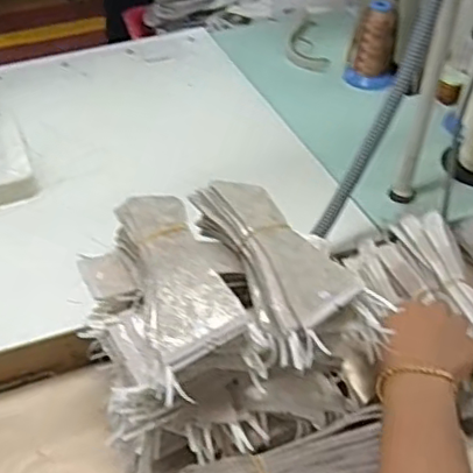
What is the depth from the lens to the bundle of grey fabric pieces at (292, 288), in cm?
51.7
